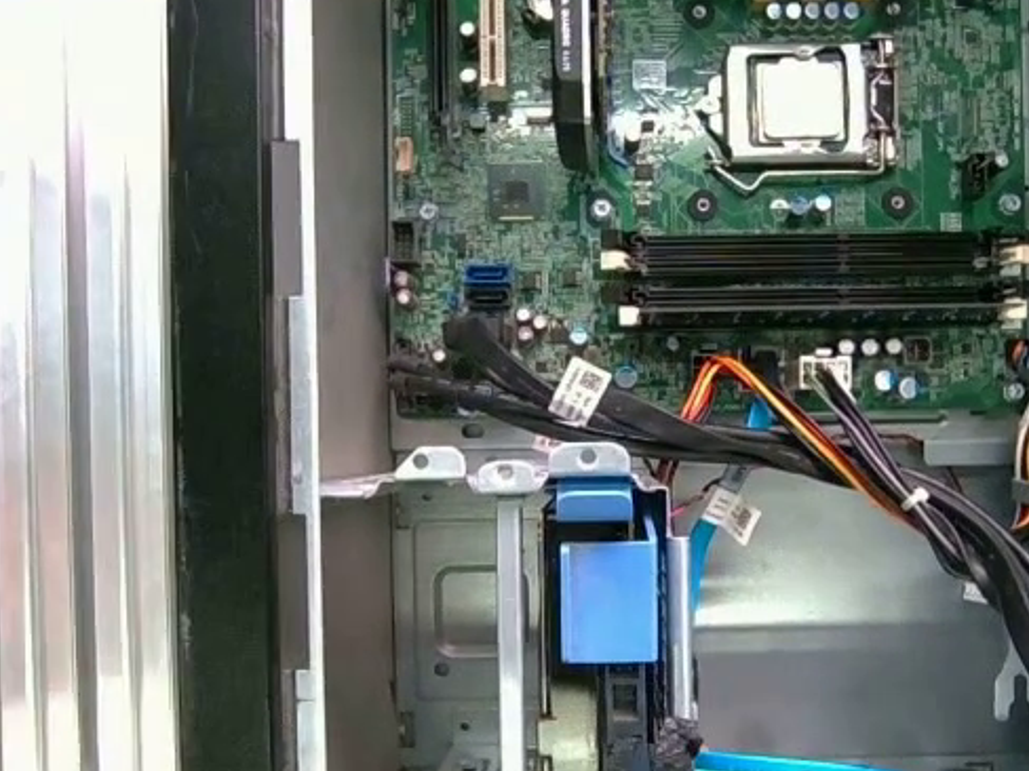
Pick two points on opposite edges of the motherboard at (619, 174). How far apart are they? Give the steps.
Actual size: about 24.4 cm
Opposite edges: (391, 174), (1023, 174)
Size in the image = 1023 - 391 = 632 px
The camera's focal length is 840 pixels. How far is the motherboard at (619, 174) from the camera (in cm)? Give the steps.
Depth = focal length * actual size / size in the image = 840 * 24.4 / 632 = 32.4 cm
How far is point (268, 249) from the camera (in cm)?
16.5
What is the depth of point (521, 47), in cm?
31.7
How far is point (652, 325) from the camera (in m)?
0.307
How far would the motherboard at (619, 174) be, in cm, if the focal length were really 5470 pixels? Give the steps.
Depth = focal length * actual size / size in the image = 5470 * 24.4 / 632 = 211.2 cm
